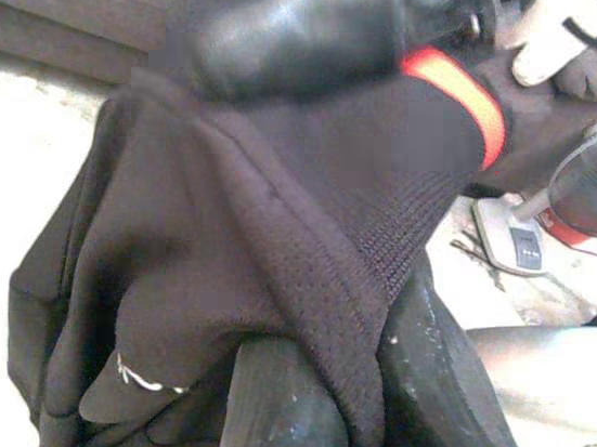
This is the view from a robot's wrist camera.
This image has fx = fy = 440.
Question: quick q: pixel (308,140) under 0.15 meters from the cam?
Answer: Yes

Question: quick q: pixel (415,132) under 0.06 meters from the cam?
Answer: No

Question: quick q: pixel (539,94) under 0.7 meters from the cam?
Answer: No

